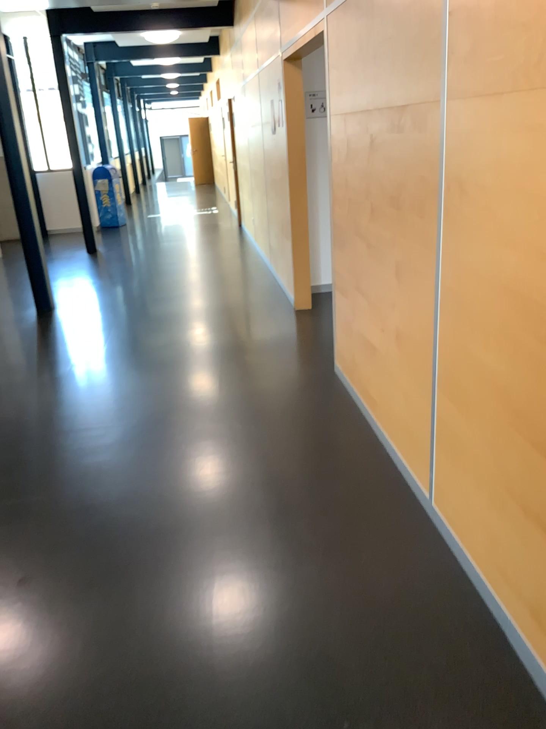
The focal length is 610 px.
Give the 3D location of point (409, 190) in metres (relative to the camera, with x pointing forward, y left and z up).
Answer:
(2.28, -0.51, 0.62)

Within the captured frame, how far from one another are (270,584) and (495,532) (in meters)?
0.82

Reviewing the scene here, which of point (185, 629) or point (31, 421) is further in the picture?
point (31, 421)

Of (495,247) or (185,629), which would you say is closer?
(495,247)

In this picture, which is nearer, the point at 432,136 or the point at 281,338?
the point at 432,136

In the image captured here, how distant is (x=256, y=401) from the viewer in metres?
3.76

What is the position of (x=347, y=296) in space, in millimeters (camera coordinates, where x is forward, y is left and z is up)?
(3260, -402, 322)

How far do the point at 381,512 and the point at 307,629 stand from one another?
72 centimetres

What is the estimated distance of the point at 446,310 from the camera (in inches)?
81.4

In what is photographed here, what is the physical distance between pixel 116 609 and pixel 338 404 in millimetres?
1889

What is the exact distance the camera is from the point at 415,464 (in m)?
2.57

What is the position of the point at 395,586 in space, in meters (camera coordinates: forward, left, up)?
(2.15, -0.44, -0.81)

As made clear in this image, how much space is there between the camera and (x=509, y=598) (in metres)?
1.80

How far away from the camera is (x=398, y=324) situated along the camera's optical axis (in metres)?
2.60

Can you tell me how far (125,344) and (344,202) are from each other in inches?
96.4

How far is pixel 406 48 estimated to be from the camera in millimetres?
2125

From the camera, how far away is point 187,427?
11.4 feet

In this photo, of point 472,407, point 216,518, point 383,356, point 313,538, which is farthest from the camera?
point 383,356

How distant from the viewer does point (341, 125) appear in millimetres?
3064

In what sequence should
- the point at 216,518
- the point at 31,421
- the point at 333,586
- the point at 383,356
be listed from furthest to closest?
the point at 31,421, the point at 383,356, the point at 216,518, the point at 333,586

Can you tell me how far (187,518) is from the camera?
262cm

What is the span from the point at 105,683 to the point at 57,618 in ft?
1.22

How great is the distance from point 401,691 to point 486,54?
176 centimetres
